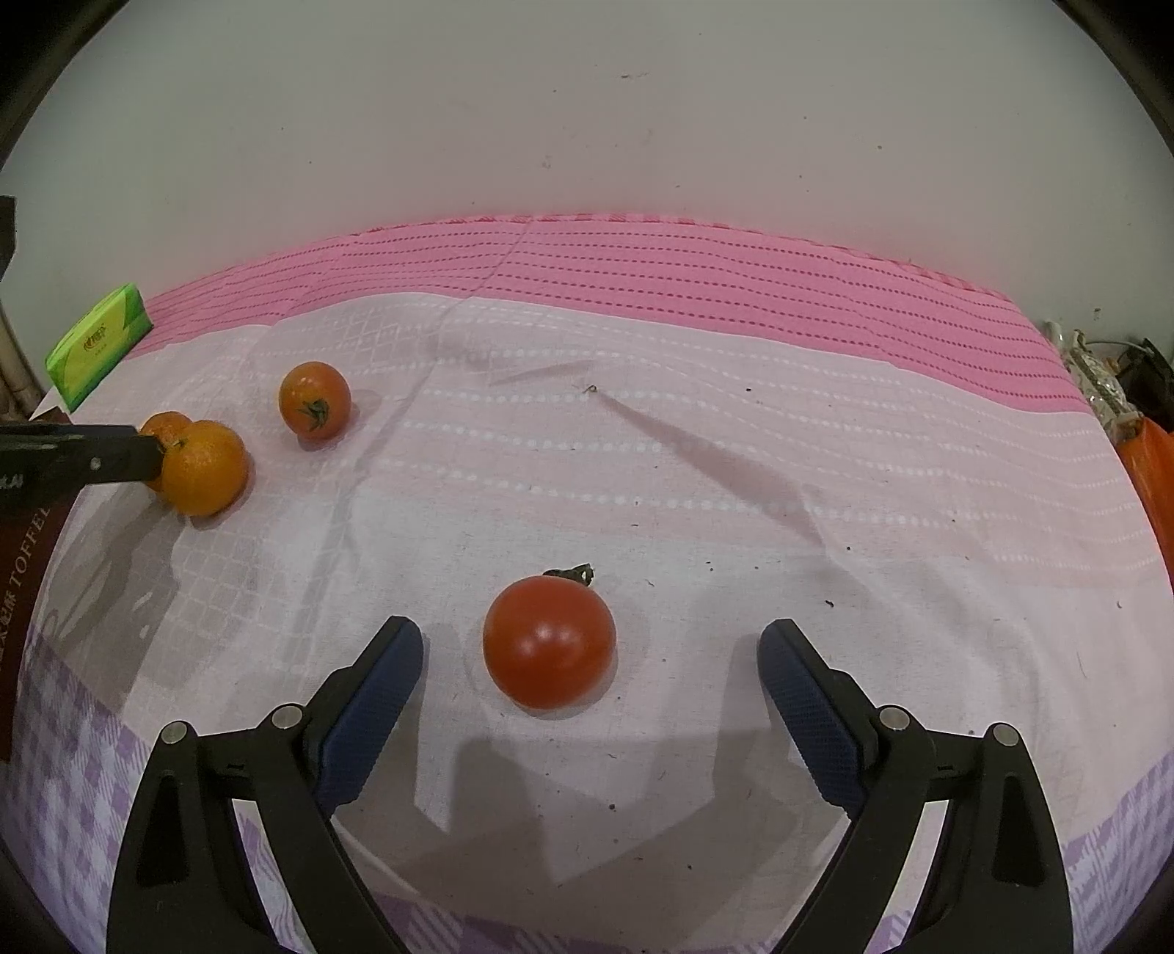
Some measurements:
(1) If a sensor reports each object's distance from the lens in meters, which reading would be higher, the small orange tomato at (315, 395) or the red tomato at (548, 643)?
Solution: the small orange tomato
(2) Scanning the photo from top to bottom, do you reach the red tomato at (548, 643) before the small orange tomato at (315, 395)?
Solution: no
(3) Which direction, as seen by the camera, would carry the red tomato at (548, 643) away from the small orange tomato at (315, 395) rather than toward it: right or left?
Solution: right
(4) Which side of the red tomato at (548, 643) is the inner side, facing the small orange tomato at (315, 395), in the image, right or left?
Solution: left
(5) If the photo were a map with north at the top, would the small orange tomato at (315, 395) be north of the red tomato at (548, 643)?
Solution: yes
